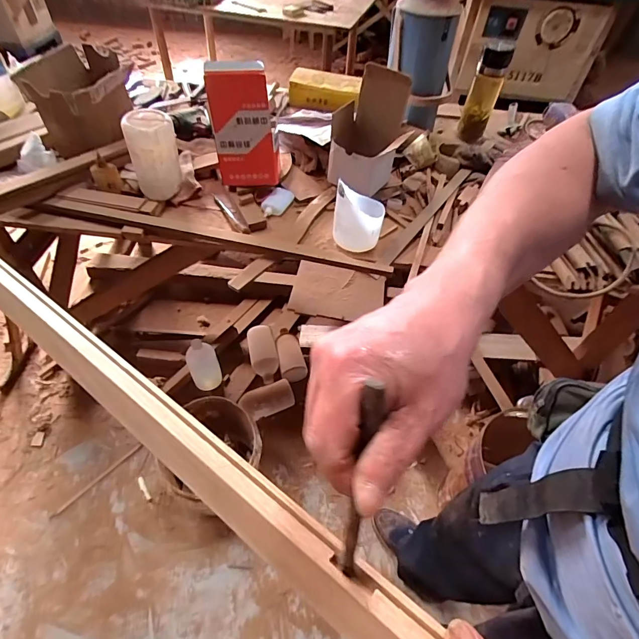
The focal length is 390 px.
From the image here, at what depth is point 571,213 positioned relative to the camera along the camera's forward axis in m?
0.286

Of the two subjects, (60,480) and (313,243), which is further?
(60,480)

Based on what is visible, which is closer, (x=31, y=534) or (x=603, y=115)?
(x=603, y=115)

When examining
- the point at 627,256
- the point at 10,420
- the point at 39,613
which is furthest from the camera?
the point at 10,420

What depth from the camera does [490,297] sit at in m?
0.224

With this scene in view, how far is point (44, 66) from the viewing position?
0.778m

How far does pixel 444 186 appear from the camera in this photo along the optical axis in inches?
36.17

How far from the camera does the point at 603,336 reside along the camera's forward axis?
103.8 cm

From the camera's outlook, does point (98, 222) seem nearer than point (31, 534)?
Yes

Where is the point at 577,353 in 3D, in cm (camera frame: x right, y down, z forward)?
(73.0, 9.7, 110.6)

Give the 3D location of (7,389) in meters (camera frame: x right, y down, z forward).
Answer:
(-0.998, 0.222, 1.252)

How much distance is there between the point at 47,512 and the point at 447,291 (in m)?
1.282

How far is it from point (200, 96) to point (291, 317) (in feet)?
2.492

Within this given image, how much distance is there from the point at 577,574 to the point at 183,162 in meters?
0.944

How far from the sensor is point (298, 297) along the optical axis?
1.372 meters

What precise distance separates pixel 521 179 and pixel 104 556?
4.083 ft

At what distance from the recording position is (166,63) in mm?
1840

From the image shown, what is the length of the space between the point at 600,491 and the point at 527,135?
119.7 centimetres

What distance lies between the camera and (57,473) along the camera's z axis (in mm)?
1122

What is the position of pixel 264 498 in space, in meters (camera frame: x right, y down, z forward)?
(-0.042, 0.139, 0.304)

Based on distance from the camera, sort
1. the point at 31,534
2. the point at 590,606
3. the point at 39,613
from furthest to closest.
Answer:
the point at 31,534
the point at 39,613
the point at 590,606

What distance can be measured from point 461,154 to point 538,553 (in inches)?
33.26

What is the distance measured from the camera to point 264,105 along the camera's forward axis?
0.742 meters
